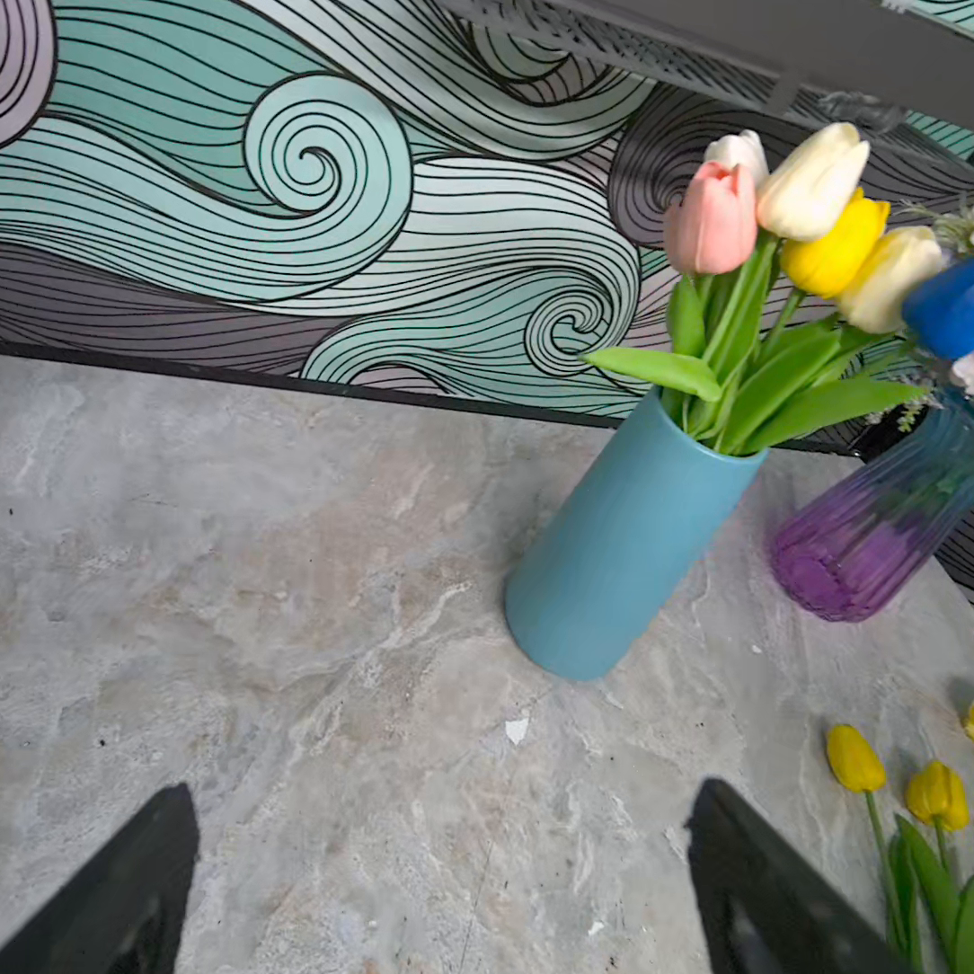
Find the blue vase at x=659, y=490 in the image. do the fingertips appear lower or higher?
The fingertips are lower in the image.
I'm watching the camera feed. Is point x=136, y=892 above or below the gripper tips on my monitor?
In the shot, point x=136, y=892 is below the gripper tips.
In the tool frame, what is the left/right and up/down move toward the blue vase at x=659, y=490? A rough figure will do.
It's 5 inches to the right and 3 inches down in the gripper's frame.
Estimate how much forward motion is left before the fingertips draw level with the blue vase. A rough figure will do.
About 9 inches along the axis.
